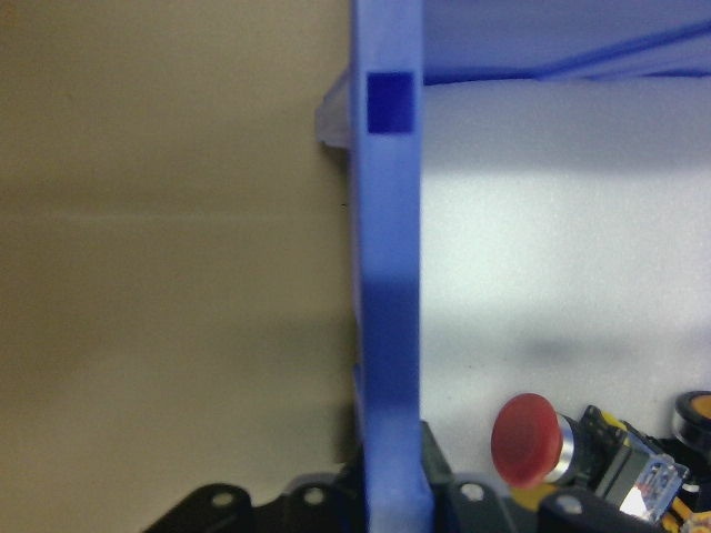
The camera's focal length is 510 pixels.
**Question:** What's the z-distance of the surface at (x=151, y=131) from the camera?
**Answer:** 0.215 m

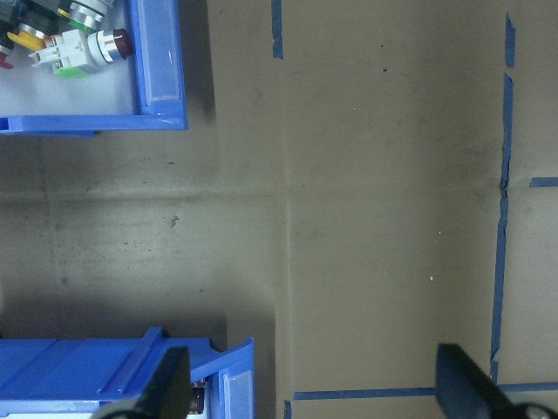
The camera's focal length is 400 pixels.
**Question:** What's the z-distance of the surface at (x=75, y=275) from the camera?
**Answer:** 0.436 m

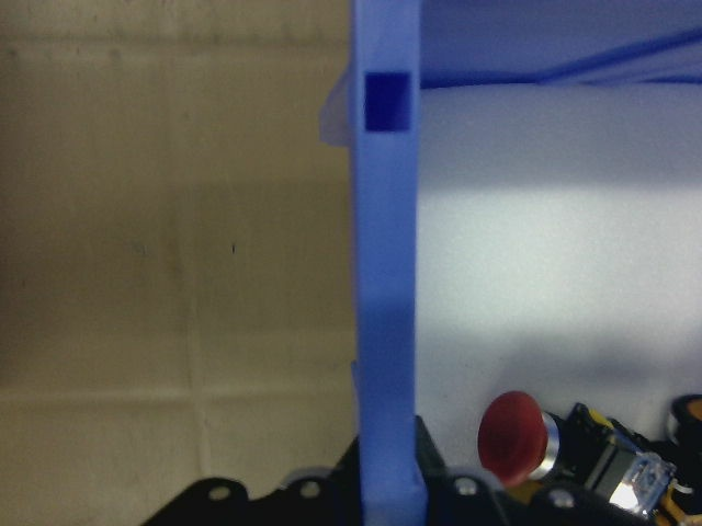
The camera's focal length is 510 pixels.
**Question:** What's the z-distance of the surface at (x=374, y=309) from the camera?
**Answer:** 0.103 m

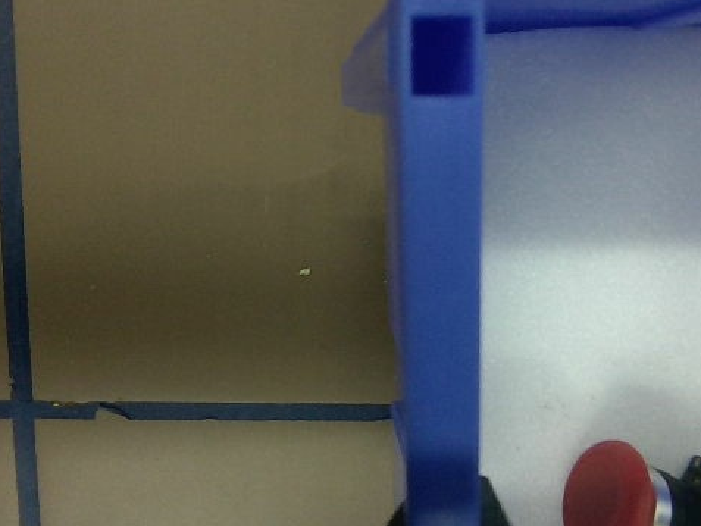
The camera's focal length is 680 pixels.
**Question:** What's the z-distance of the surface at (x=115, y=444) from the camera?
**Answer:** 0.356 m

